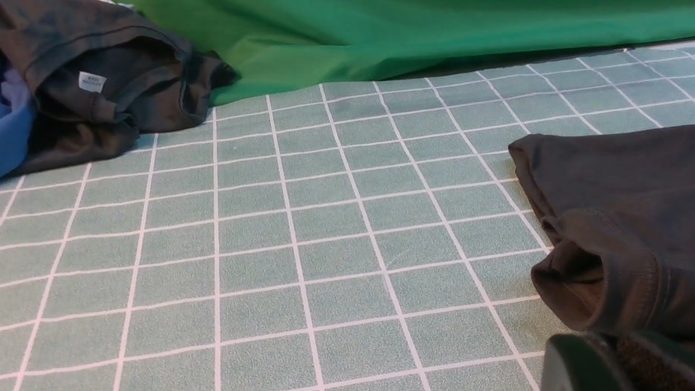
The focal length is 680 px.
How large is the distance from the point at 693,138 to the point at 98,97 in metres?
0.425

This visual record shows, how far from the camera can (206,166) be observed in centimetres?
51.0

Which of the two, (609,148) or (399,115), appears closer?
(609,148)

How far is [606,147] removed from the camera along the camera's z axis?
1.546ft

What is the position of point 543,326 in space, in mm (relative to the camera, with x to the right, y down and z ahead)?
(99, 66, 342)

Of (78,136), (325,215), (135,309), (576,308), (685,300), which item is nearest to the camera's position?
(685,300)

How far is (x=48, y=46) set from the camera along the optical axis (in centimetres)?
49.1

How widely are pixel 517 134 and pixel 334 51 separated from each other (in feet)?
0.599

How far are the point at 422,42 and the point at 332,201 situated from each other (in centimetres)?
21.9

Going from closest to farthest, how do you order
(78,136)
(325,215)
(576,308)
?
(576,308) < (325,215) < (78,136)

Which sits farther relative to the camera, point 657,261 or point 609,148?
point 609,148

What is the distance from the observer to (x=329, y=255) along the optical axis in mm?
404

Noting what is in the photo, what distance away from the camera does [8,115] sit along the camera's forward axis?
48.4cm

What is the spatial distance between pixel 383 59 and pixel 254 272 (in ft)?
0.909

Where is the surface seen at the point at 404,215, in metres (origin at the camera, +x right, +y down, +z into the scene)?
(0.036, 0.013, 0.436)

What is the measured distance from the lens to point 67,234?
0.443 m

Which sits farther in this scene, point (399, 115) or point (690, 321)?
point (399, 115)

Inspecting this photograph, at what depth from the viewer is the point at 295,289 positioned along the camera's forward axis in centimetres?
37.8

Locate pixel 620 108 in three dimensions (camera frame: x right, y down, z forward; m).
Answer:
(0.216, -0.069, 0.543)

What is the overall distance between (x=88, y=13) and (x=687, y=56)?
1.686ft

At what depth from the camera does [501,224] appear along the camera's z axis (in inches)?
16.49

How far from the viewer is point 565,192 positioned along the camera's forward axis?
431 mm

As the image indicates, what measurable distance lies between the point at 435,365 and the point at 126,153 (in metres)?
0.325
